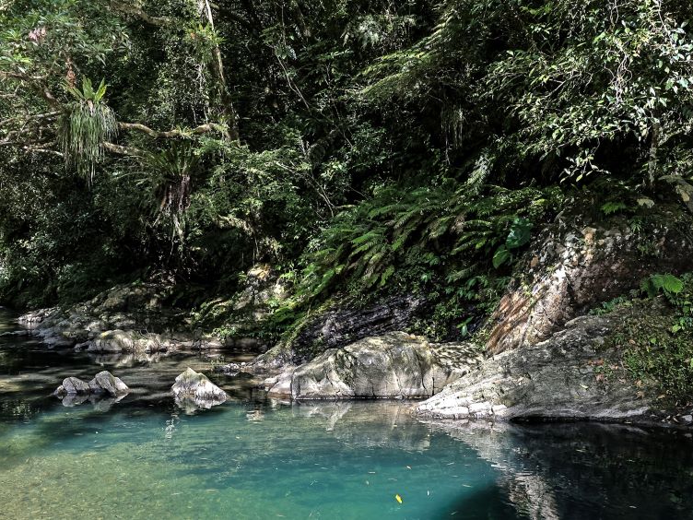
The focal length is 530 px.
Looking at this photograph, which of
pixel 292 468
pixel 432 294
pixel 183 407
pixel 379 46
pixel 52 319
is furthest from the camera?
pixel 52 319

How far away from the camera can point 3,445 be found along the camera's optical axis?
17.5 feet

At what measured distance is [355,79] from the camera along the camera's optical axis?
12.6 meters

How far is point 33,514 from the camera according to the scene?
3.82m

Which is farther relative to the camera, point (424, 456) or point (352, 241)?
point (352, 241)

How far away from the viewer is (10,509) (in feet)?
12.8

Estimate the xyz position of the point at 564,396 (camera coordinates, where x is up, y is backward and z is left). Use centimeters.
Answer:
(-156, -590, -248)

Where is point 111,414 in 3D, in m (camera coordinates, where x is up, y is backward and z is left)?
(-1.87, -6.54, 2.84)

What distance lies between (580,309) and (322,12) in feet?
34.9

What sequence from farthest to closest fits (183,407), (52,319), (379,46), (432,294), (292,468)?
(52,319) → (379,46) → (432,294) → (183,407) → (292,468)

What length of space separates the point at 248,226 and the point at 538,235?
25.1 ft

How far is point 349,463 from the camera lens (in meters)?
4.75

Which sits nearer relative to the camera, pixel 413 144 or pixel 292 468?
pixel 292 468

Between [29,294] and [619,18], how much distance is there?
837 inches

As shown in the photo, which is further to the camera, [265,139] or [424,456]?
[265,139]

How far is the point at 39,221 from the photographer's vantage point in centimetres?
1792

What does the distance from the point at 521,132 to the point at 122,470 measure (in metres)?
6.73

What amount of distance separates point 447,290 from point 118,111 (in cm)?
966

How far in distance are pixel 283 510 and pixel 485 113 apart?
9.17m

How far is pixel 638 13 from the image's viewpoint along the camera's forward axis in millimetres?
5415

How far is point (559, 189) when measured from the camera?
8.34 metres

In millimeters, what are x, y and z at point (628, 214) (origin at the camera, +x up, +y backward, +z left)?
(611, -6925, -3777)

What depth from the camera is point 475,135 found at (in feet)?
37.7
